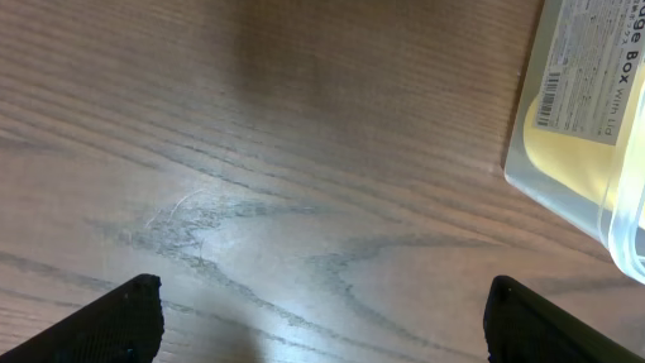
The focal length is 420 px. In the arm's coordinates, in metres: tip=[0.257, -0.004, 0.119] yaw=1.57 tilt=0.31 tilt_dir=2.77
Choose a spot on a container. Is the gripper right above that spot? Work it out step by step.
Container: at (614, 156)
Where the gripper would land: (295, 178)
Gap right in the image: about 0.099 m
Gap up in the image: about 0.028 m
Image right, in the arm's axes = (cos(yaw), sin(yaw)) = (cos(1.57), sin(1.57)) = (0.001, 1.000)
Image up, in the arm's axes = (-sin(yaw), cos(yaw)) = (-1.000, 0.001)
Move = gap right * image right + gap up * image up = 0.099 * (0.001, 1.000) + 0.028 * (-1.000, 0.001) = (-0.028, 0.099) m
Goal = tip + move = (0.257, -0.004) + (-0.028, 0.099) = (0.229, 0.095) m
Distance to move = sqrt((-0.028)^2 + 0.099^2) = 0.103 m
Lined up (within 0.02 m)? 0.103 >= 0.02, so no
